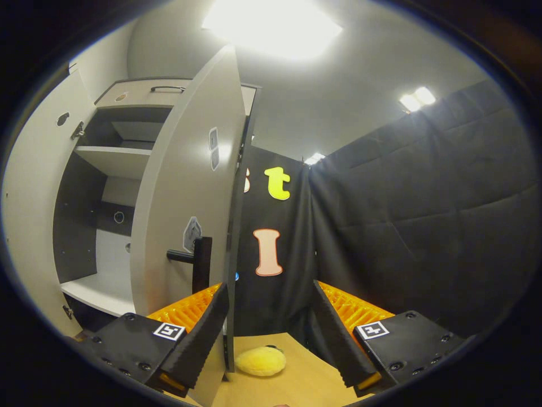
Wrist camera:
i need the depth for the spot at pixel 174,328
In m, please. Use a full sentence. The spot at pixel 174,328 sits 0.061 m from the camera.
Checking: how far is the spot at pixel 379,194 from the spot at pixel 231,281 in m? Use a full sentence. The estimated distance from the spot at pixel 231,281 to the spot at pixel 379,194 is 0.764 m.
Need depth of the spot at pixel 352,182 from the camera. In m, please. Use a full sentence. In this image, the depth of the spot at pixel 352,182 is roughly 0.906 m.
Guess how far the spot at pixel 349,249 is from the lens. In m, please. Use a full sentence. The estimated depth of the spot at pixel 349,249 from the camera is 0.823 m.
The spot at pixel 339,100 vs the spot at pixel 385,142: is the first one nearer the camera? Return a boolean. False
